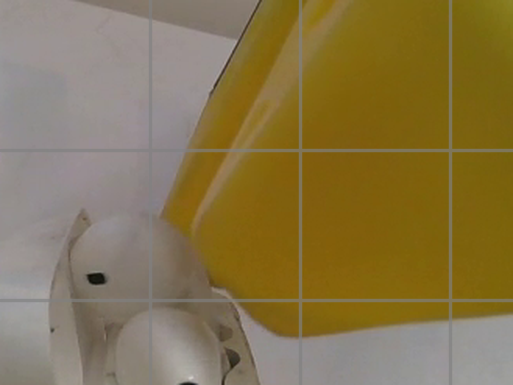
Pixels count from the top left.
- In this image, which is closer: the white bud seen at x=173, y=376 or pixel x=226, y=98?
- the white bud seen at x=173, y=376
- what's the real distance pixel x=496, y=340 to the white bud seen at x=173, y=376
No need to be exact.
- about 277 mm
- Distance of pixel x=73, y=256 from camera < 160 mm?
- yes
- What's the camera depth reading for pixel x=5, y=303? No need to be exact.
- about 62 mm
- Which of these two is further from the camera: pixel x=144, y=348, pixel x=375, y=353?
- pixel x=375, y=353
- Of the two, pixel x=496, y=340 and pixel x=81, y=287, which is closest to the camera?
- pixel x=81, y=287
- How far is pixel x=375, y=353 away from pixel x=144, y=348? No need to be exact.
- about 234 mm
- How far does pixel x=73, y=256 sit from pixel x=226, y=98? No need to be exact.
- about 35 mm
